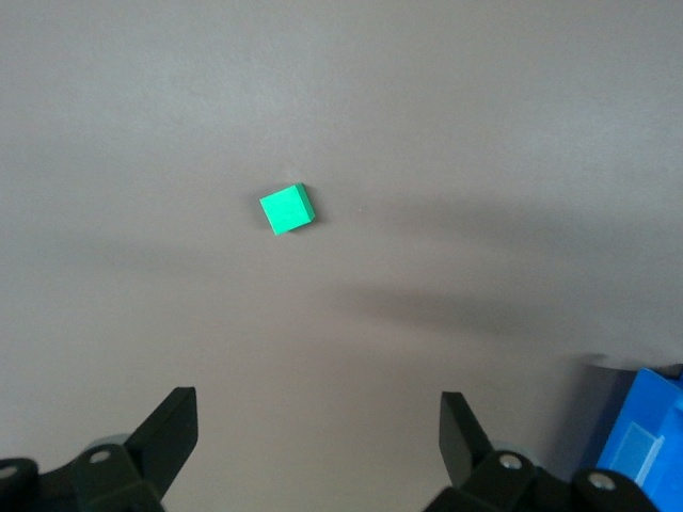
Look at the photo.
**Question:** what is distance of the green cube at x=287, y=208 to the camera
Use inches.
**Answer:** 14.1 in

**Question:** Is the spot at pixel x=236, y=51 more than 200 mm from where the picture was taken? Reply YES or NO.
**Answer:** YES

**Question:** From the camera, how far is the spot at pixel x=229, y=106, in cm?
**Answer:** 36.9 cm

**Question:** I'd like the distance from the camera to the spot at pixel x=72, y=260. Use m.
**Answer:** 0.416 m

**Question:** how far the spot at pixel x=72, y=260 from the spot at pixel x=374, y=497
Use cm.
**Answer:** 41.1 cm

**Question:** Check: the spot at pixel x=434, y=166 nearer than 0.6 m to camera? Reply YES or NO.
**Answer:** YES

